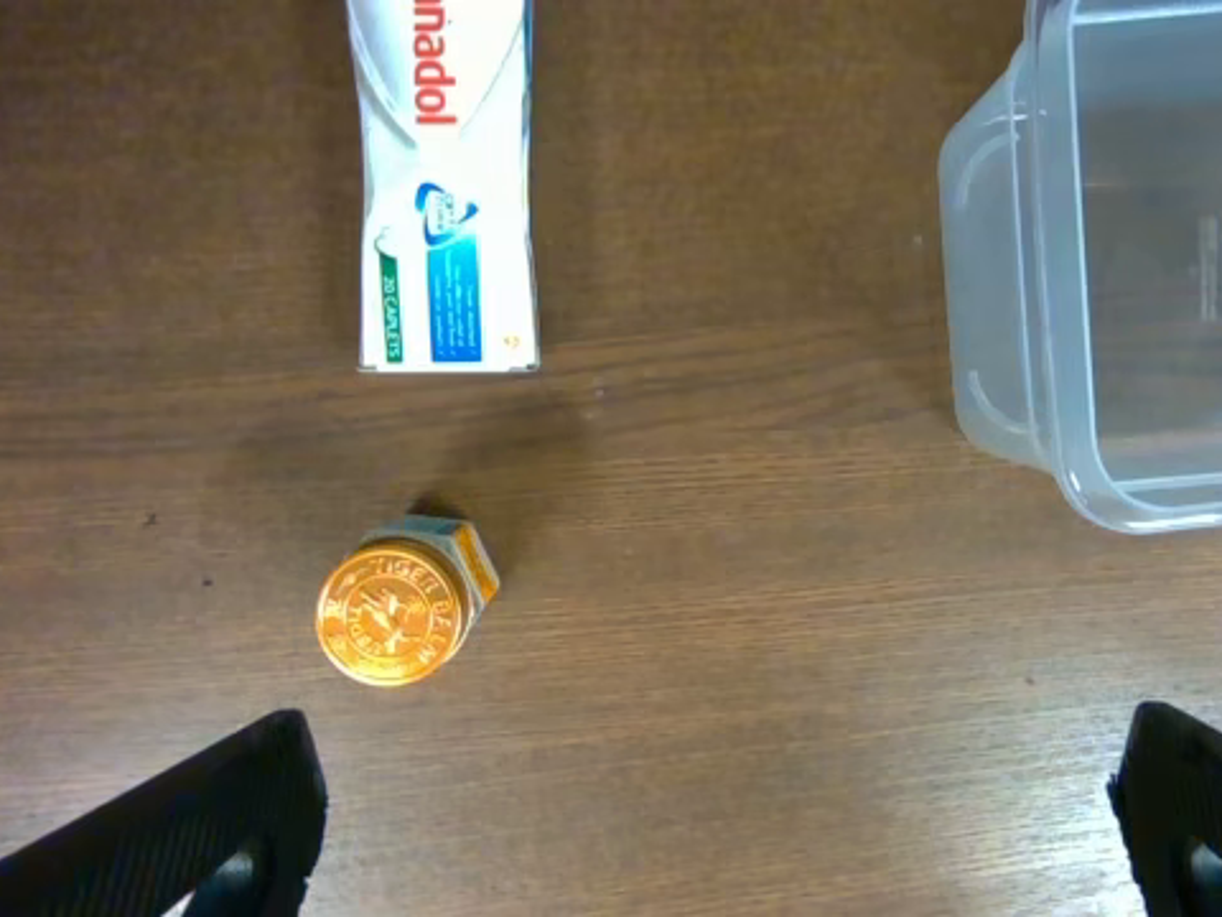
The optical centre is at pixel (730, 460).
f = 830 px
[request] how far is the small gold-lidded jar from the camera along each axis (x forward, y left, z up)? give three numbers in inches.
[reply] (8.7, 3.4, -1.4)
